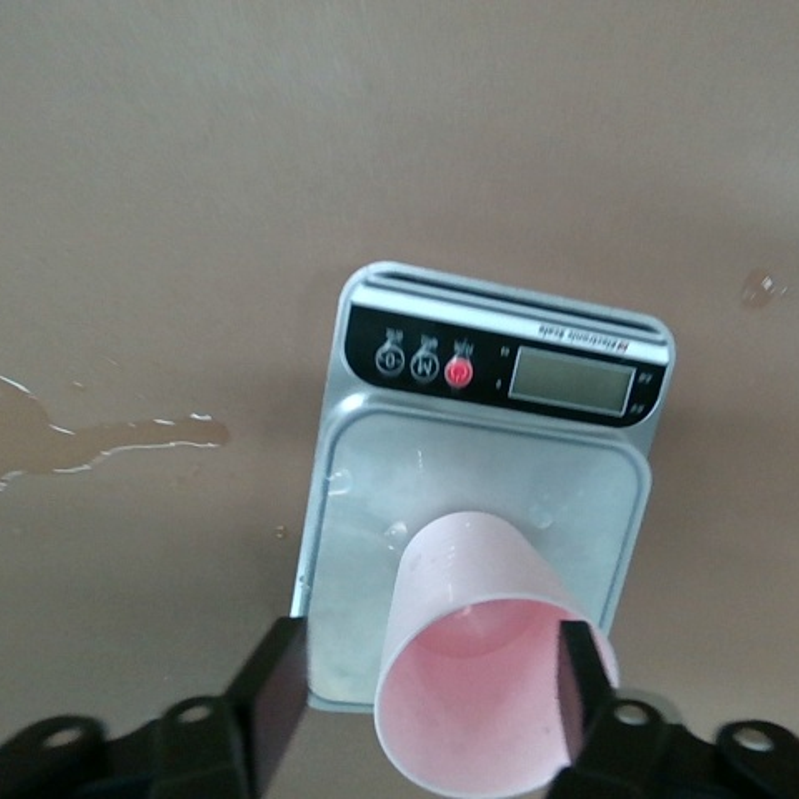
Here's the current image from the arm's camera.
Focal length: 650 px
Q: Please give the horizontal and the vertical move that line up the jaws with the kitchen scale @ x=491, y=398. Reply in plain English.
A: Getting the TCP in line with the kitchen scale @ x=491, y=398 takes 1.8 cm right and 5.6 cm up.
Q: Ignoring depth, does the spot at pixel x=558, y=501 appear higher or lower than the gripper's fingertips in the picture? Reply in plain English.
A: The spot at pixel x=558, y=501 is higher in the picture.
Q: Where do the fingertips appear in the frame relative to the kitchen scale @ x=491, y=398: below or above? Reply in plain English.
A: The fingertips appear below the kitchen scale @ x=491, y=398 in the frame.
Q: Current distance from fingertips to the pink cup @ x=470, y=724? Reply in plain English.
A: Straight-line range from the fingertips to the pink cup @ x=470, y=724: 9.2 cm.
